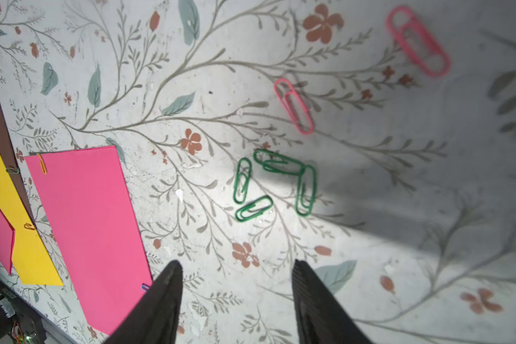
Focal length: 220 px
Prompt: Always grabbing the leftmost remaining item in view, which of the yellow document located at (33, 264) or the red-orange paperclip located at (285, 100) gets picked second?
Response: the red-orange paperclip

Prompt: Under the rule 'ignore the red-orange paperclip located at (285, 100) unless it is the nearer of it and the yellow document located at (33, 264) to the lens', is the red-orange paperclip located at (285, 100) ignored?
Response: no

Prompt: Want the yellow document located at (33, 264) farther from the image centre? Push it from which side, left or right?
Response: right

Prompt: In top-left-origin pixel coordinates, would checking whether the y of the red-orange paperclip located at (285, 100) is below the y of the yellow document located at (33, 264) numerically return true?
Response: yes

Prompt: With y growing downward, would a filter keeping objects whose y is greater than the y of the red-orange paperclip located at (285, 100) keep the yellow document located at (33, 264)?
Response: yes

